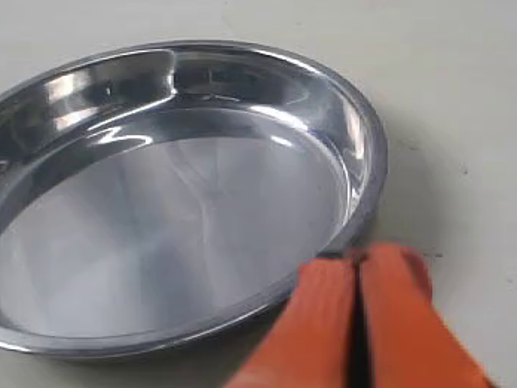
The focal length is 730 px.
How far does the TCP still need to travel forward to reach the level of the steel bowl at [137, 198]?
That'd be 261 millimeters.
Relative to my fingertips, how far to the side is the steel bowl at [137, 198]?
Roughly 120 millimeters left.
